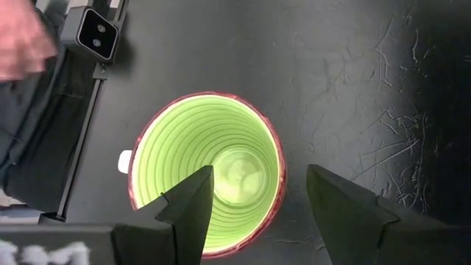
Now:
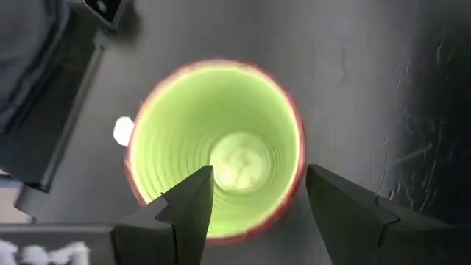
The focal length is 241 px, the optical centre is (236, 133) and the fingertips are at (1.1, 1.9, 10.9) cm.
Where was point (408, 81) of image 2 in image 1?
[388, 82]
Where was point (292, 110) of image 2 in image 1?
[269, 127]
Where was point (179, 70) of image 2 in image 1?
[171, 103]
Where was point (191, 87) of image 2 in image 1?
[184, 114]
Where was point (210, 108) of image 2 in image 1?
[202, 131]
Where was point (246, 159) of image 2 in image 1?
[243, 171]
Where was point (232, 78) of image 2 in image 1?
[217, 105]
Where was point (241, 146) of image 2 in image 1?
[237, 159]
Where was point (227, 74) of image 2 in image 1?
[212, 102]
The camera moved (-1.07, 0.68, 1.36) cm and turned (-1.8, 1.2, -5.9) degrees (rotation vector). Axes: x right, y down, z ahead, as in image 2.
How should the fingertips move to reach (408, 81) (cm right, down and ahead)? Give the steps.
Same point in image 1: (388, 82)
Lens distortion: small
With the camera's turn undone = (388, 82) rotated by (1.8, -1.2, 5.9) degrees = (387, 90)
Shift in x = 387 - 408 = -21 px
Pixels from centre = 387 - 236 = 151 px
Depth = (focal length · move right - pixels from centre · move ahead) / shift = (241 · (-1.07) - 151 · 1.36) / (-21) = (-257.87 - 205.36) / (-21) = -463.23 / (-21) = 22.1 cm
Right of the camera ≈ 16.0 cm
Down from the camera ≈ -4.8 cm
Offset = (right, down, depth) - fingertips = (16.0, -4.8, 22.1) - (1.1, 1.9, 10.9) = (14.9, -6.7, 11.2) cm
Is that point where the fingertips would close? no
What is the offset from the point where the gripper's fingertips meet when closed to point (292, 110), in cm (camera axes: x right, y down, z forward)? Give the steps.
Same point in image 1: (269, 127)
Lens distortion: small
With the camera's turn undone = (269, 127) rotated by (1.8, -1.2, 5.9) degrees = (265, 123)
Shift in x = 265 - 292 = -27 px
Pixels from centre = 265 - 236 = 29 px
Depth = (focal length · move right - pixels from centre · move ahead) / shift = (241 · (-1.07) - 29 · 1.36) / (-27) = (-257.87 - 39.44) / (-27) = -297.31 / (-27) = 11.0 cm
Right of the camera = (x - centre x) · depth / focal length = (292 - 236) · 11.0 / 241 = 2.6 cm
Down from the camera = (y - centre y) · depth / focal length = (110 - 133) · 11.0 / 241 = -1.0 cm
Offset = (right, down, depth) - fingertips = (2.6, -1.0, 11.0) - (1.1, 1.9, 10.9) = (1.5, -2.9, 0.1) cm
Is that point where the fingertips would close? no
